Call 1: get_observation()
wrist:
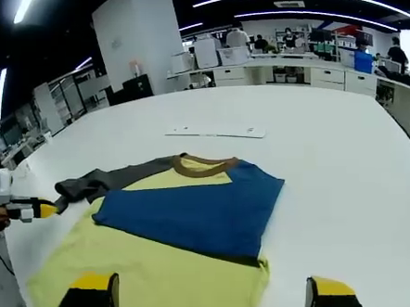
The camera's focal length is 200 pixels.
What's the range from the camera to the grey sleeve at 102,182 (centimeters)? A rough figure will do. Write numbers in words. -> forty-two centimetres
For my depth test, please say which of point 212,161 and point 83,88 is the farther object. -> point 83,88
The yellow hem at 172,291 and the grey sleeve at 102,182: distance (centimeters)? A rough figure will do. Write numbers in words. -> thirty-two centimetres
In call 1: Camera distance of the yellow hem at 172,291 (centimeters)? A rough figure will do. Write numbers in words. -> eighteen centimetres
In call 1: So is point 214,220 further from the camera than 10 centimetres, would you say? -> yep
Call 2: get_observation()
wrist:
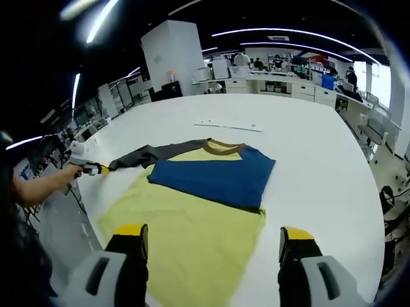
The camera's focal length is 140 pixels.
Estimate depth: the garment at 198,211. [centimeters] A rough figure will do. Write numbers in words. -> twenty-six centimetres
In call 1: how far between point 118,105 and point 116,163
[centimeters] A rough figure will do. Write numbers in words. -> one hundred ten centimetres
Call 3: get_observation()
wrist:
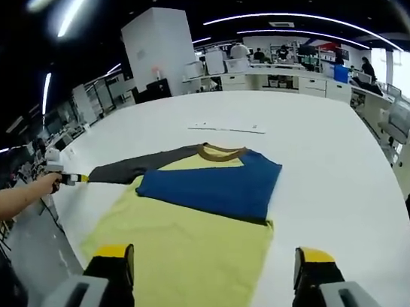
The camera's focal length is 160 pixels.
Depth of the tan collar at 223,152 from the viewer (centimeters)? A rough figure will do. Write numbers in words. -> forty-two centimetres
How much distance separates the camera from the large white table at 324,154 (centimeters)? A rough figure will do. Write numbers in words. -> thirty-four centimetres
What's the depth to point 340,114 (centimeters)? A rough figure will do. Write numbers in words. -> fifty-three centimetres
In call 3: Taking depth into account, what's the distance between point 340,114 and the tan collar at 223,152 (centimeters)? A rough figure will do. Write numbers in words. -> sixty-three centimetres
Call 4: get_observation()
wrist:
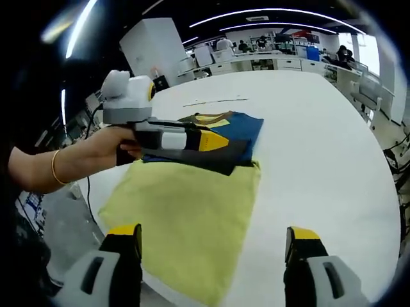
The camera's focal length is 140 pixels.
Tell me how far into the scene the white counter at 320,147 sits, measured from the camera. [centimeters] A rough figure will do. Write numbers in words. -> twenty-one centimetres
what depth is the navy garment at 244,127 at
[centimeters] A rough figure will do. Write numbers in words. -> thirty-one centimetres
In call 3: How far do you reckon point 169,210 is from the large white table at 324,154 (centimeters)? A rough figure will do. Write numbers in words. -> forty-one centimetres
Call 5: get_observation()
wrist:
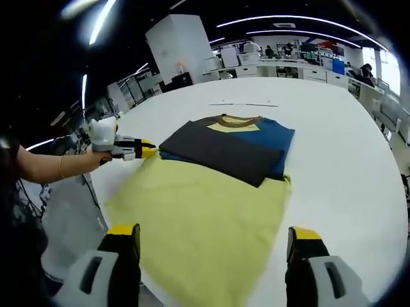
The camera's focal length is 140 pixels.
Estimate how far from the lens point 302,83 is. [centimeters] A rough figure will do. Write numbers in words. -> fifty-seven centimetres
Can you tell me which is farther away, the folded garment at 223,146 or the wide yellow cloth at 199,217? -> the folded garment
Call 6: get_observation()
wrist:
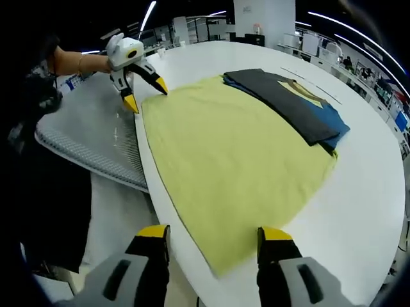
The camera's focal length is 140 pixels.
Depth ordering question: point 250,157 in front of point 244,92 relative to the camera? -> yep
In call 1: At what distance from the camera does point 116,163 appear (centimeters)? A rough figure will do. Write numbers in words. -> fifty-one centimetres
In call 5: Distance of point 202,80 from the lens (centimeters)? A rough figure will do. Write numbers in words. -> two hundred forty-seven centimetres
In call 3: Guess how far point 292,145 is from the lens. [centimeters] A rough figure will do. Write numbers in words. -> forty centimetres
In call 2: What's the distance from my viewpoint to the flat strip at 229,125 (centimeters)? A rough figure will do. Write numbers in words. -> fifty-three centimetres
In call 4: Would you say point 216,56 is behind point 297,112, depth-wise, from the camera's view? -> yep
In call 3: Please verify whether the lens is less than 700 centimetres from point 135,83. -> yep
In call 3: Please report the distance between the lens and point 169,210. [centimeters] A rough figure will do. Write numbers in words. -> thirty centimetres
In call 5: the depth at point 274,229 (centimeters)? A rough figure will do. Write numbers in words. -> fifteen centimetres
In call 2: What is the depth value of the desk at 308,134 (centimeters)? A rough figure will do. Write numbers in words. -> forty centimetres
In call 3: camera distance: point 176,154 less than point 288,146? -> nope
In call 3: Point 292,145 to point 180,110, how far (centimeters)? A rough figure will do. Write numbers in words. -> sixty-six centimetres
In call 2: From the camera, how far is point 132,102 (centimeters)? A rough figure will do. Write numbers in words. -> four hundred eighty-seven centimetres
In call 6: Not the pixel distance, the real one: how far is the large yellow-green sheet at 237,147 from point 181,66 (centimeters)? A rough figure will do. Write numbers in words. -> fifty-one centimetres
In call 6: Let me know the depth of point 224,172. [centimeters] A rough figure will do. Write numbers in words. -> sixteen centimetres
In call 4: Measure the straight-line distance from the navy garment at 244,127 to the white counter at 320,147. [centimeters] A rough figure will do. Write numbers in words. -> eighteen centimetres
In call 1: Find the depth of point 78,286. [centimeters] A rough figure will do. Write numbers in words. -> seven centimetres
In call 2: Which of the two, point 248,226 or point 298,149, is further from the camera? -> point 298,149
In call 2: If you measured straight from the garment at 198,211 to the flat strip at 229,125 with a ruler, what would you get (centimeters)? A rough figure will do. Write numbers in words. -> thirty-eight centimetres
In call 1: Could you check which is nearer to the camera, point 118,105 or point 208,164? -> point 208,164
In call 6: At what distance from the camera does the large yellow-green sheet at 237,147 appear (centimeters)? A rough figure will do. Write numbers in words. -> eighteen centimetres
